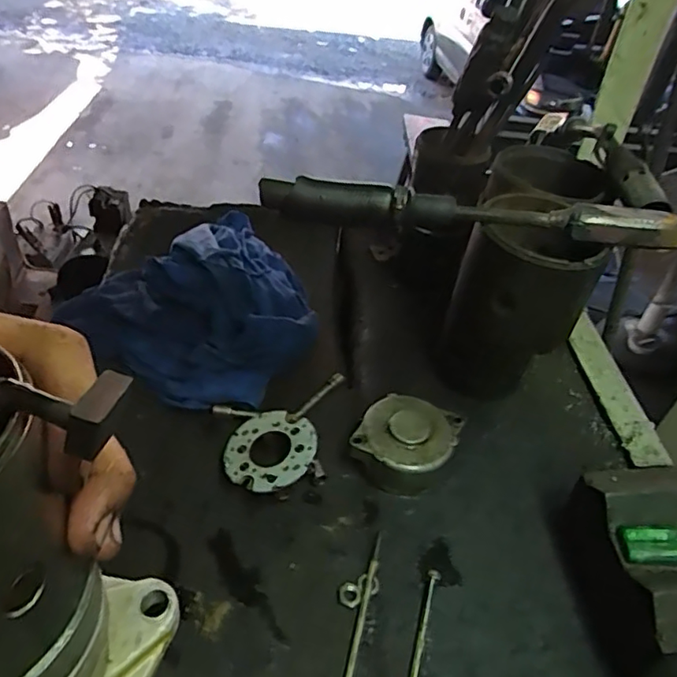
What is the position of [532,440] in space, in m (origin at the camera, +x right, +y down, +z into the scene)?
(0.178, 0.093, 0.531)

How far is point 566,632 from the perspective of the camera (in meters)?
0.41

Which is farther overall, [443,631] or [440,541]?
[440,541]

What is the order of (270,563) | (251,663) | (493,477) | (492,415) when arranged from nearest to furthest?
(251,663) < (270,563) < (493,477) < (492,415)

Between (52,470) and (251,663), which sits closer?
(52,470)

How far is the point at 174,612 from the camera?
10.84 inches

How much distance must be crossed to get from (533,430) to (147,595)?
0.38 meters

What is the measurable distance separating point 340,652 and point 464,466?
0.589 feet

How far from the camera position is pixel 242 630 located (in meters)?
0.40

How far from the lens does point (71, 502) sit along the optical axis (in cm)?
18.8

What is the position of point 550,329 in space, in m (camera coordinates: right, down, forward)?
(0.138, -0.007, 0.372)

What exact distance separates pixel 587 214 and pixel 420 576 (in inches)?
11.12

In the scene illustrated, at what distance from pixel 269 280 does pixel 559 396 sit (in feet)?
1.06

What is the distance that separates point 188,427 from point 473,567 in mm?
265

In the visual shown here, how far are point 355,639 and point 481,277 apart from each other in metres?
0.26

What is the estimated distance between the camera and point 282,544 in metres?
0.44

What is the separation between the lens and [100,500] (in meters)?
0.19

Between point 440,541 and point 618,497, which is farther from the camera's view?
point 440,541

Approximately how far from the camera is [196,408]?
532mm

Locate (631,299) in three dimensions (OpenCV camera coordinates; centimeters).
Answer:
(106.8, -14.3, 207.1)

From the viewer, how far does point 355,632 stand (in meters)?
0.40

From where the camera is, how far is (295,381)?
1.842ft

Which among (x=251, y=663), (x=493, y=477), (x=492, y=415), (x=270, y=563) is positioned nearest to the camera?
(x=251, y=663)
